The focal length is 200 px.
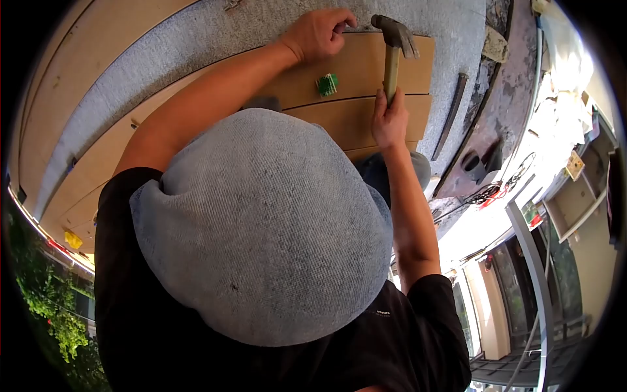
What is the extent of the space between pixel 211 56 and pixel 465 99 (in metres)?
0.668

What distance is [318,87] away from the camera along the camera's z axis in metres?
0.359

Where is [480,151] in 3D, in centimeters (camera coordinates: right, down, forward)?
(78.1, -22.0, 70.2)

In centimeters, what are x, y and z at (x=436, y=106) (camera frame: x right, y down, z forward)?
(33.6, -25.7, 44.9)

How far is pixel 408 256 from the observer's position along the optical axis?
14.24 inches

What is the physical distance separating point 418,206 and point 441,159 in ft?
1.369

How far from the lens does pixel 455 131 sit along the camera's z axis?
0.525 m

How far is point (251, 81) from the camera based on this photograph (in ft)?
0.724

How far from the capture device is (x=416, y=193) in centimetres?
36.4

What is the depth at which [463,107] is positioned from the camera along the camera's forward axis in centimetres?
44.8

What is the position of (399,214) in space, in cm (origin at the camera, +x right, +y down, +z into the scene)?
(16.6, 3.3, 37.7)

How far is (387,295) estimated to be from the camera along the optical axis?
23.2cm

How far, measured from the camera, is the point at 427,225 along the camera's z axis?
13.50 inches

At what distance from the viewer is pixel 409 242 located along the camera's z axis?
36.0 centimetres
